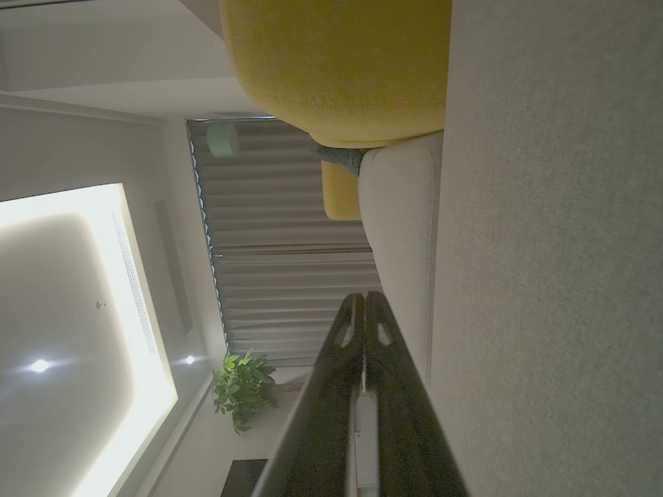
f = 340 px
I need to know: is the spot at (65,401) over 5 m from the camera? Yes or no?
no
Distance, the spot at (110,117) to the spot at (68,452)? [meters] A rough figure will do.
2.5 m
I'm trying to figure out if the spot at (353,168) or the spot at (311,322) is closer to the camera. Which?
the spot at (353,168)
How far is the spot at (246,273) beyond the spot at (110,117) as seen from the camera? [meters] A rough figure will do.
1.3 m
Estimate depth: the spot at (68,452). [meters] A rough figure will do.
2.4 m
